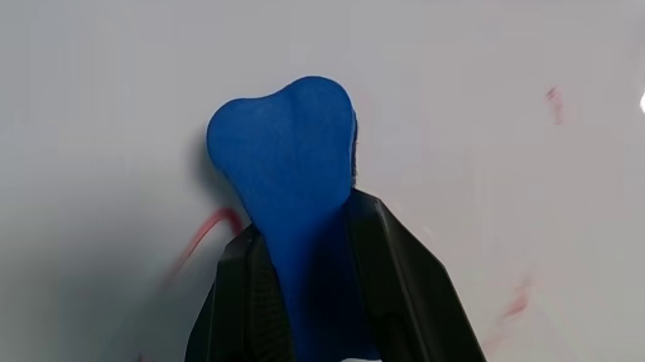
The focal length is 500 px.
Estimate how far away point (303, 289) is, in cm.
12.5
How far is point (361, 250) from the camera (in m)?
0.098
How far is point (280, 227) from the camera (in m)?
0.124
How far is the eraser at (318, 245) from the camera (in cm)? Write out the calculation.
True span ~ 7.3 cm
Opposite edges: (269, 95), (355, 357)
Span in pixels = sqrt((355 - 269)**2 + (357 - 95)**2) = 276 px
Distance from the camera = focal length * true span / span in pixels = 500 * 7.3 / 276 = 13.2 cm
